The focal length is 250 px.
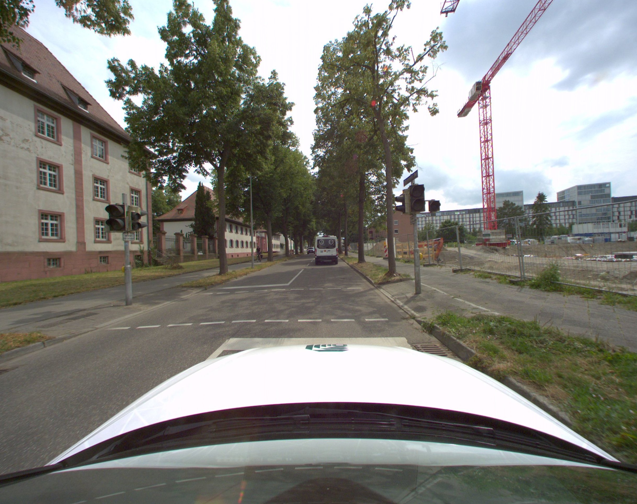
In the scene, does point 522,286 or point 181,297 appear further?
point 181,297

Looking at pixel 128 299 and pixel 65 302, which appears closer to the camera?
pixel 128 299

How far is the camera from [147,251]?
1031 inches

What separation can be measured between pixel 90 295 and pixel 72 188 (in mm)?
14720

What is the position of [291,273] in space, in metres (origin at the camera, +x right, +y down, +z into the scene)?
(-1.59, 1.29, 15.52)

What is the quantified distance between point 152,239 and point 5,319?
23.3 meters

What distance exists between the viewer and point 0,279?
568 inches

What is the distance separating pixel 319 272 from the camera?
15.4 metres

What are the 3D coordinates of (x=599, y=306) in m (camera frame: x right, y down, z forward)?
(5.38, 1.02, 4.78)

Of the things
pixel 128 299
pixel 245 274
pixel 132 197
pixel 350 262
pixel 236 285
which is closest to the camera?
pixel 128 299

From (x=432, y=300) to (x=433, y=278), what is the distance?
10.9 feet

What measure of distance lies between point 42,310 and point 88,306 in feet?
2.95

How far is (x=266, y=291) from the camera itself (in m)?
9.41

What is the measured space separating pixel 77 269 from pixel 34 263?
2820mm

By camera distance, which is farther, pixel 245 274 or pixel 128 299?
pixel 245 274

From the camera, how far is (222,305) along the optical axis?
7.39 metres

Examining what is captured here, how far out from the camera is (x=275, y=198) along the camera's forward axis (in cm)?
2544

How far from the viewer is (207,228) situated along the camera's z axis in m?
40.5

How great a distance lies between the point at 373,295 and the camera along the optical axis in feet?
26.1

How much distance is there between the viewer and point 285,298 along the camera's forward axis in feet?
25.8

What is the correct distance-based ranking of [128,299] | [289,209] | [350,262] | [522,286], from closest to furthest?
[522,286]
[128,299]
[350,262]
[289,209]

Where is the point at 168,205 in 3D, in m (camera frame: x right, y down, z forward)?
(-34.34, -10.61, 59.13)

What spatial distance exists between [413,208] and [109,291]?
11786 mm
